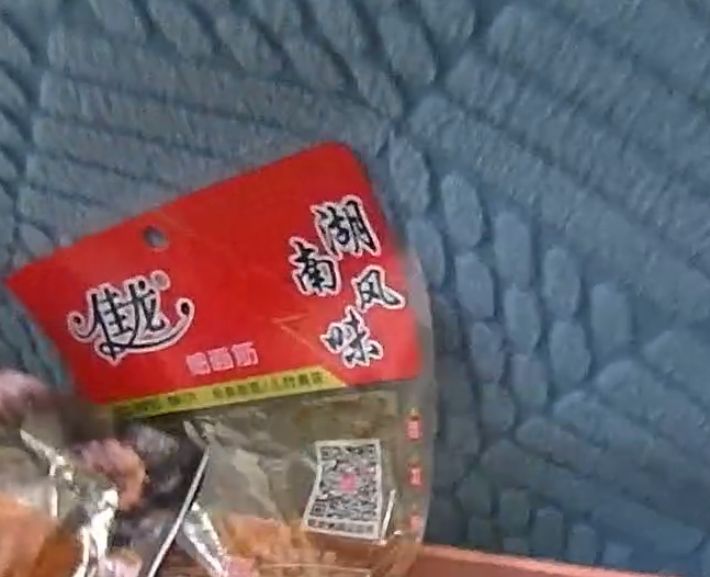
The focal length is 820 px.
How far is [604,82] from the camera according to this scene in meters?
0.127

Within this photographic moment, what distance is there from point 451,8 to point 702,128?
4.6 cm

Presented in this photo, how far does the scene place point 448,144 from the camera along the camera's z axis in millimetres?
145

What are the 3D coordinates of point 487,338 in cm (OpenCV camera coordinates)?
(2.7, 1.0, 16.5)

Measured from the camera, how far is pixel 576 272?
15.0 centimetres

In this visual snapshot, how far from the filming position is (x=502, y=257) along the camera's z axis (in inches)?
6.06

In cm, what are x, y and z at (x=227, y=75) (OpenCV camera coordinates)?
(-2.3, -4.0, 14.8)

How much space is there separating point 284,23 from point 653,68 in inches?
2.46

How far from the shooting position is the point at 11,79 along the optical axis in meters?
0.158

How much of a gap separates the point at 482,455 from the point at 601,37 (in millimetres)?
100

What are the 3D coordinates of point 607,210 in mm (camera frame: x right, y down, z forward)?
(45, -15, 141)

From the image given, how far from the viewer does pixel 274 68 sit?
14.4 cm

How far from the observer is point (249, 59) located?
0.475ft

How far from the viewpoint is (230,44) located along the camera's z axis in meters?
0.143

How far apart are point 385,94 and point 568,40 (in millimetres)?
34

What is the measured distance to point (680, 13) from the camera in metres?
0.114
